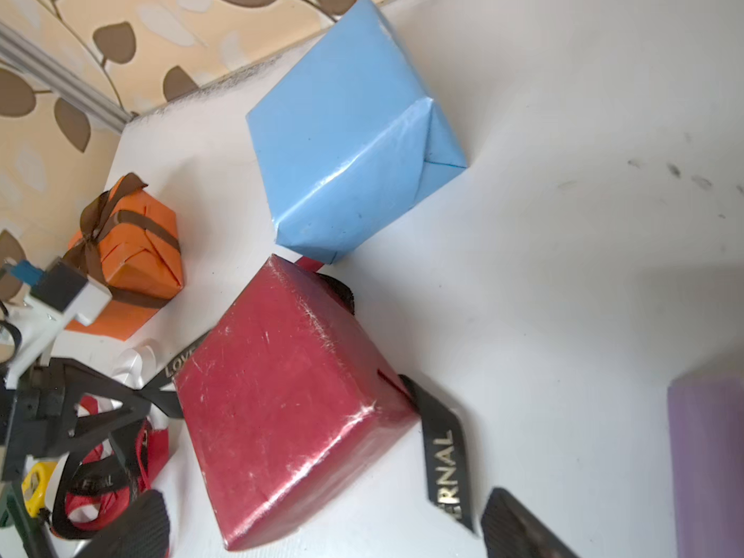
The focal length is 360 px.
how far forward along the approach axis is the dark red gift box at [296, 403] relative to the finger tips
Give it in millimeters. Roughly 104 millimeters.
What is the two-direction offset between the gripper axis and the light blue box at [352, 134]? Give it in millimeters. Aligning the claw with the light blue box at [352, 134] in the end effector's frame takes 20 millimeters to the right and 78 millimeters up.
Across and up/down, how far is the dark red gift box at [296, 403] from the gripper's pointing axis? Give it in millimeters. Move the gripper 16 millimeters to the left and 55 millimeters down.
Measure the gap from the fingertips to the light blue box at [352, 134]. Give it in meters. 0.218 meters away.
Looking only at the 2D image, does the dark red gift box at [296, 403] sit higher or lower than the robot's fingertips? The dark red gift box at [296, 403] is higher in the 2D image.
